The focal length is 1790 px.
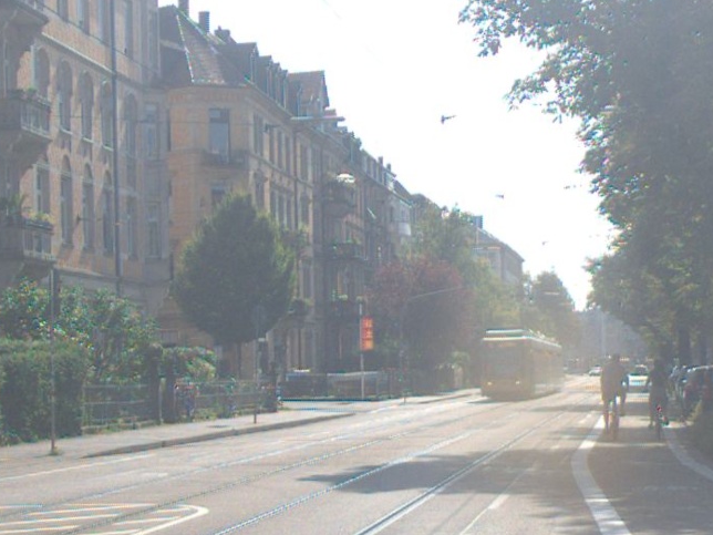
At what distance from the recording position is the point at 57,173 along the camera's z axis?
204 ft

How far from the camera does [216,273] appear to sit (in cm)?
7649

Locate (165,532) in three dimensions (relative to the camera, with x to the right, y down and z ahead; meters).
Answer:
(-1.81, 2.40, 16.91)

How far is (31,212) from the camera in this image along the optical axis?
55900mm

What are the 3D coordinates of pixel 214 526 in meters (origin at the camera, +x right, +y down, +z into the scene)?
(-1.40, 2.42, 17.45)

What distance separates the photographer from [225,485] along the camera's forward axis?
78.1ft

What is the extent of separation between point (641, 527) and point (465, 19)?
22.8 metres

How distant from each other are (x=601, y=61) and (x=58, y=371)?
1445cm

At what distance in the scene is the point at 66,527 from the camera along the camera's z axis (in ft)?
58.5

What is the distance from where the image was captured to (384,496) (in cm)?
2074

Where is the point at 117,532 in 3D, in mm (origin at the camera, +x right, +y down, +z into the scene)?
(-2290, 2417, 17038)

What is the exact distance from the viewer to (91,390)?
4910cm

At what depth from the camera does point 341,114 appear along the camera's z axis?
52.9 m

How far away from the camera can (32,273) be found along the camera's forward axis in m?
58.0

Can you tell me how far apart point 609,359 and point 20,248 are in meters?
23.6
